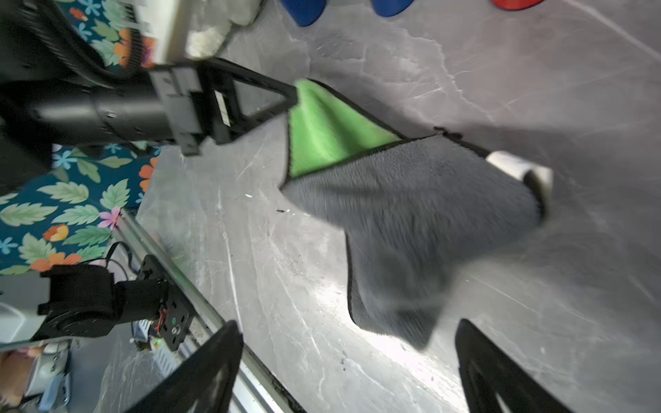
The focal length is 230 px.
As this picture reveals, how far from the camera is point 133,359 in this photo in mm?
443

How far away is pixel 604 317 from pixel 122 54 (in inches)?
33.70

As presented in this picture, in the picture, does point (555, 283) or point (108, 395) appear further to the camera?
point (108, 395)

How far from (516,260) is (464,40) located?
0.706 ft

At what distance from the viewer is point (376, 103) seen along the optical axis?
0.288 metres

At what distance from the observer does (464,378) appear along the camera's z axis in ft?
0.277

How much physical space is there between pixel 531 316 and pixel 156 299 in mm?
526

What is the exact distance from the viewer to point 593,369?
0.160 meters

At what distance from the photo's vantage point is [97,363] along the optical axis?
511 mm

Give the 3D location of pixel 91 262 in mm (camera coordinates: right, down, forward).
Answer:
(-650, 150, 602)

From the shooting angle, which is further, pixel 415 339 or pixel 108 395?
pixel 108 395

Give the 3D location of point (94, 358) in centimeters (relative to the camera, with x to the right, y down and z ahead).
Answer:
(-55.3, 32.9, 52.0)

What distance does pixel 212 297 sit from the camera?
1.232 ft

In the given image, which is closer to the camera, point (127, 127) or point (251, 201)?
point (127, 127)

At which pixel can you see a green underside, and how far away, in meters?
(329, 132), 0.208 meters

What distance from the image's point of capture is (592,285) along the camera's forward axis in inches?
6.63

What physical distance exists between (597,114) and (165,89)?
0.334 meters

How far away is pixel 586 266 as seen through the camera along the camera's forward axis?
172 millimetres
